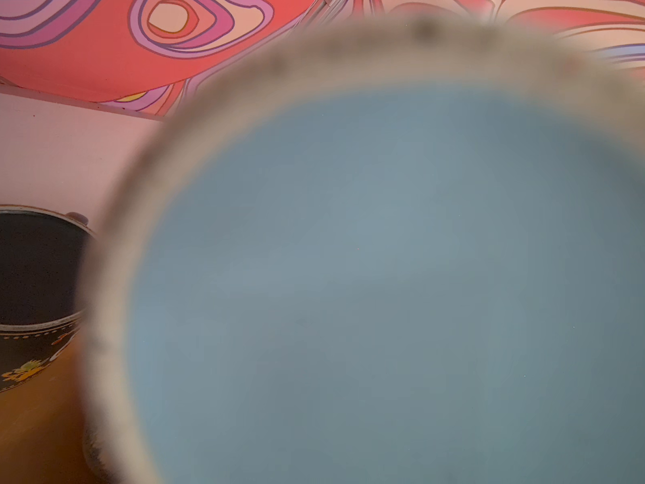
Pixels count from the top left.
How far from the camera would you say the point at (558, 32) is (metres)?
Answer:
0.483
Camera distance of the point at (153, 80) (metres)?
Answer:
0.564
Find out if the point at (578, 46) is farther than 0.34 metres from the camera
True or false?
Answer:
True.
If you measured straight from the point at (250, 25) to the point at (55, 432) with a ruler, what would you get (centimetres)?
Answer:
67.8
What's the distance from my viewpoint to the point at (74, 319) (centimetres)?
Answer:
22.5
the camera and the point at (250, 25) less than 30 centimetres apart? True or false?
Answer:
False.
